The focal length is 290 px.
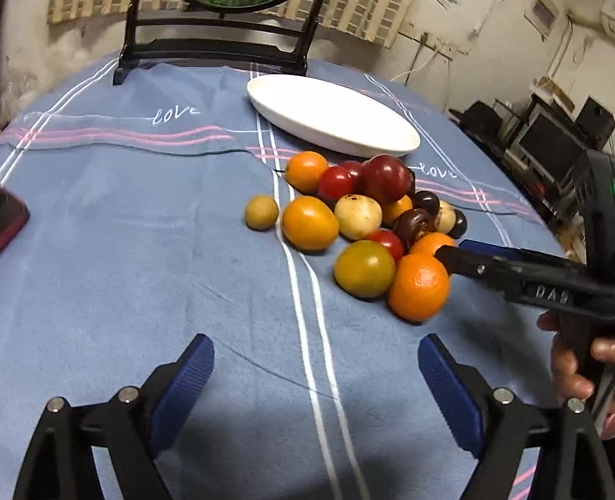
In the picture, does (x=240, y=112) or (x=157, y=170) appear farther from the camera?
(x=240, y=112)

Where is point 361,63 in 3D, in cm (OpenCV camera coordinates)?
(23.4, -82.8, 106.0)

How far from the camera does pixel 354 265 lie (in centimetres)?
17.8

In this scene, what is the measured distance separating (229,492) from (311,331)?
0.104m

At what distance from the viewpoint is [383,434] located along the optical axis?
5.13 inches

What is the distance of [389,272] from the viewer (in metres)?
0.177

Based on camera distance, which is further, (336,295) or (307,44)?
(307,44)

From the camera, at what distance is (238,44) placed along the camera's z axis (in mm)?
428

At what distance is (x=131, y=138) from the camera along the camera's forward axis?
0.784 ft

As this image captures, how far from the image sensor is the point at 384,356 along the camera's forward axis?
6.49 inches

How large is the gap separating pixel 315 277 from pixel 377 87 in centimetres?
59.8

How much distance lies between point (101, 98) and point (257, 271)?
14.33 inches

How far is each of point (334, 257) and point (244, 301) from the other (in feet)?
0.258

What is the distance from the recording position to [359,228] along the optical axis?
217 mm

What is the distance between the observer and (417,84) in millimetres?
1153

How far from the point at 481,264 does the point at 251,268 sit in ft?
0.486

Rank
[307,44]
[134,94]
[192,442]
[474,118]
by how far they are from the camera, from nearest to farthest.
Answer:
[192,442], [134,94], [307,44], [474,118]

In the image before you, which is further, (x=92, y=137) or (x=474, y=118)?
(x=474, y=118)

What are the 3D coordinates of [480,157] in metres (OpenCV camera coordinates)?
(0.375, -0.206, 0.521)

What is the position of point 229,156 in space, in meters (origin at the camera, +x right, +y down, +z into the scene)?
(-0.073, -0.088, 0.253)

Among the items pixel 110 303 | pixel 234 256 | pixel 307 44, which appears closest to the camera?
pixel 110 303

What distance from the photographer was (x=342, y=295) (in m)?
0.187

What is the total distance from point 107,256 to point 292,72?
508mm
